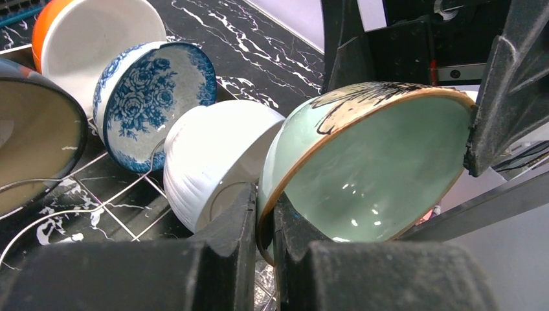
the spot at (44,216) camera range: 242 mm
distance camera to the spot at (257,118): 195 mm
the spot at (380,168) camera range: 171 mm
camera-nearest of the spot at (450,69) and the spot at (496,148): the spot at (496,148)
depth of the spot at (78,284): 31 mm
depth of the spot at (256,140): 182 mm
